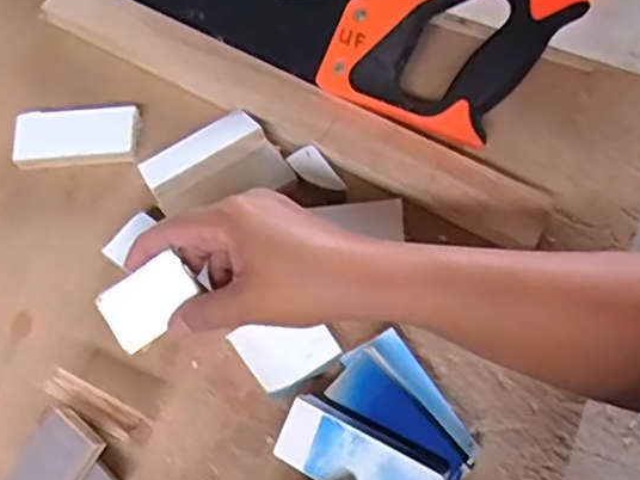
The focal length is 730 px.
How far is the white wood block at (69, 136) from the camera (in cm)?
52.0
